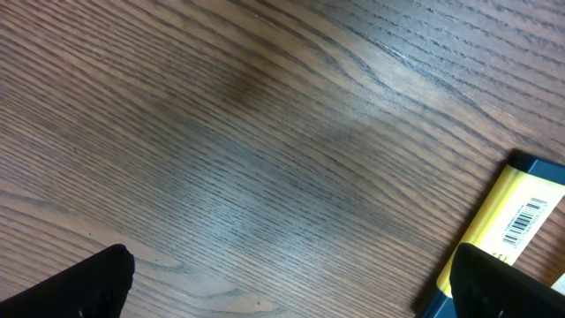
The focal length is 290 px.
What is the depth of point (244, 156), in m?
0.15
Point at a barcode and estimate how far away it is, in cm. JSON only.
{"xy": [531, 211], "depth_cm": 13.3}
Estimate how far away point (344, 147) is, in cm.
14.6
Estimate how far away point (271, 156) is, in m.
0.15
